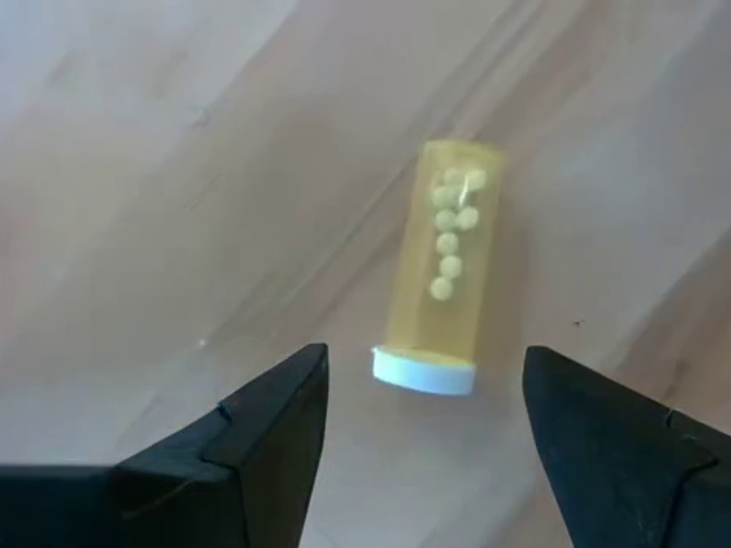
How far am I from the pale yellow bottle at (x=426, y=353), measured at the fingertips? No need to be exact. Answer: 0.04m.
